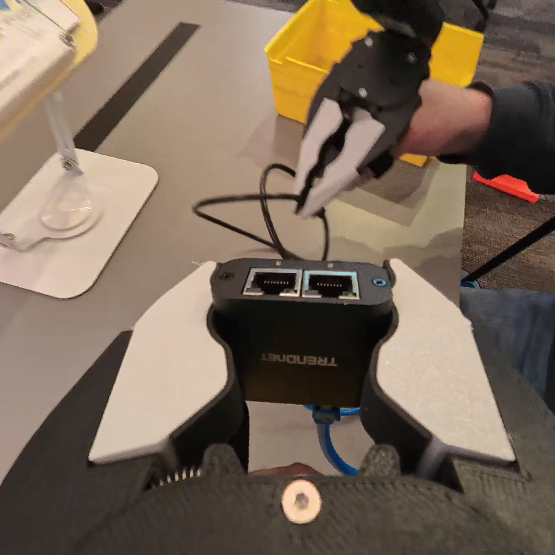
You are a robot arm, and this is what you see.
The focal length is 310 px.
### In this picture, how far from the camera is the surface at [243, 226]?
about 17.4 in

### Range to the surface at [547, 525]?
about 1.8 in

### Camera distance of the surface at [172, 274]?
about 16.1 in

